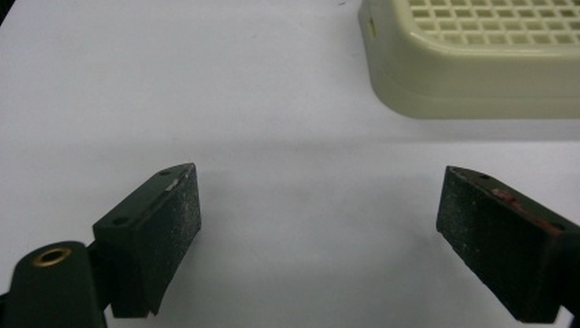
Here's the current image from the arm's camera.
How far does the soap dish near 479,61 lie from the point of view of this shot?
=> ~10.3cm
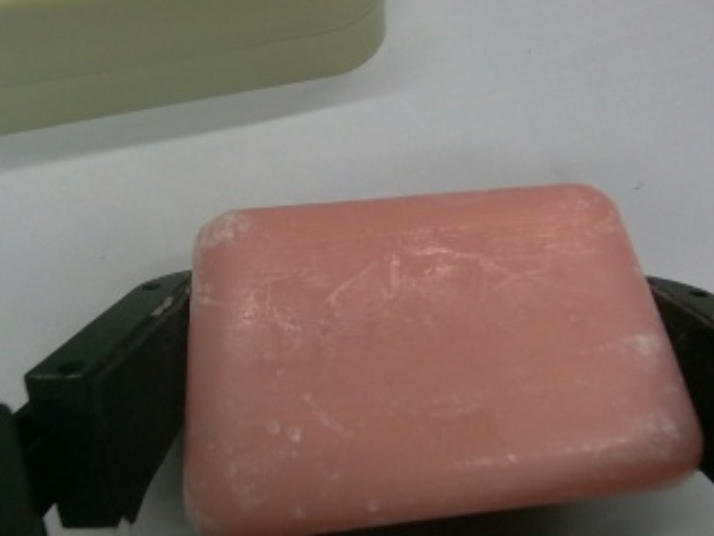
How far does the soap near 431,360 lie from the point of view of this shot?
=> ~6.6cm
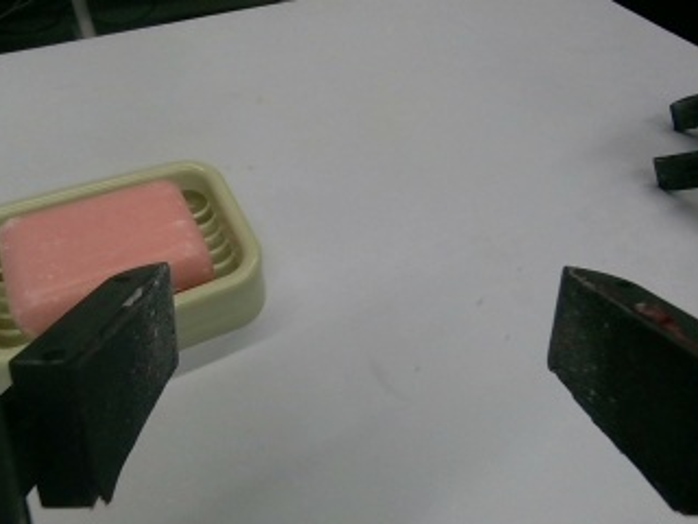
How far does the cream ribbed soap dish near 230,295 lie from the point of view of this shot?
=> ~19.9cm
